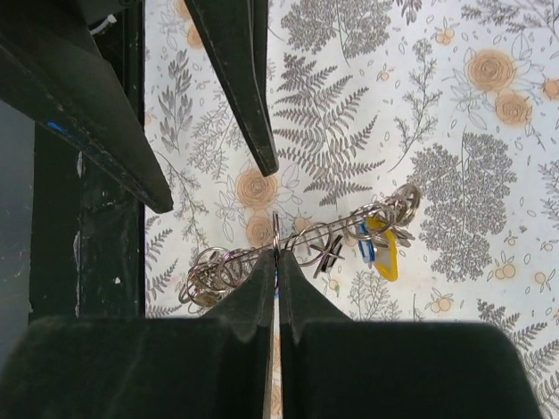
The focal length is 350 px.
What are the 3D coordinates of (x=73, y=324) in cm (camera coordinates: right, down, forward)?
(-2.0, 1.1, 3.4)

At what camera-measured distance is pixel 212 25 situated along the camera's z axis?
91mm

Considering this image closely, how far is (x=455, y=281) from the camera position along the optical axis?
0.29m

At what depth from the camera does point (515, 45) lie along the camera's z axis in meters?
0.31

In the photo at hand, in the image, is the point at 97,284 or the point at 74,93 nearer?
the point at 74,93

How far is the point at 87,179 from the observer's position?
0.36 m

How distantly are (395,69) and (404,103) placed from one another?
0.117 ft

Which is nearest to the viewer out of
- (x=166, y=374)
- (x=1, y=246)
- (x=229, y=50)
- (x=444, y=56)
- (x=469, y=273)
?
(x=166, y=374)

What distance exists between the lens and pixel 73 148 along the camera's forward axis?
0.37 metres

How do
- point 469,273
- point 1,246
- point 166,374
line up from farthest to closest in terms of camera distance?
point 1,246 > point 469,273 > point 166,374

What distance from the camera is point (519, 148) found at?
30.1 cm

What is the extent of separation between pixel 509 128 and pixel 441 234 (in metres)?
0.11

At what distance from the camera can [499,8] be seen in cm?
32.1

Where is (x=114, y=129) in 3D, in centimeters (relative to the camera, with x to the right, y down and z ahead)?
(-5.4, -2.6, 11.5)

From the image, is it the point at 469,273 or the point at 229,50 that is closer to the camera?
the point at 229,50

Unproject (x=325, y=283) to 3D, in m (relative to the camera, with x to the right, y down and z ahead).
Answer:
(0.041, 0.065, 0.309)

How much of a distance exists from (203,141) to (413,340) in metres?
0.34

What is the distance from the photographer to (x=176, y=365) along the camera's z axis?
0.03 meters

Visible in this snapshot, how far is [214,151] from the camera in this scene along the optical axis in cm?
34.3

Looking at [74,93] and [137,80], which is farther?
[137,80]

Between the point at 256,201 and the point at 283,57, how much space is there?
14.6cm

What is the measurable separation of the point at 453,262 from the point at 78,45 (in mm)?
297

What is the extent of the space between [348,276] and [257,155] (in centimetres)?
21.1
